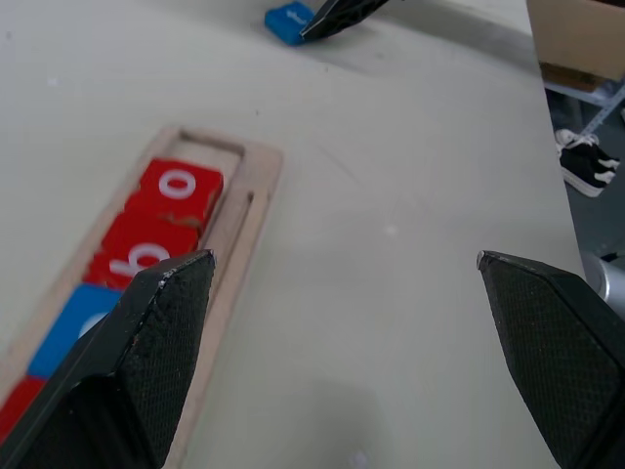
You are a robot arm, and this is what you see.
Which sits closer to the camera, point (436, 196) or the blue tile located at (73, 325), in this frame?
blue tile located at (73, 325)
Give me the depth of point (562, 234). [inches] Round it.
7
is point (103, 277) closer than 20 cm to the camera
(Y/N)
Y
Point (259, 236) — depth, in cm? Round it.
16
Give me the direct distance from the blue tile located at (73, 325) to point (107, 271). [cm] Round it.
2
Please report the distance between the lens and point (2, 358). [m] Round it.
0.12
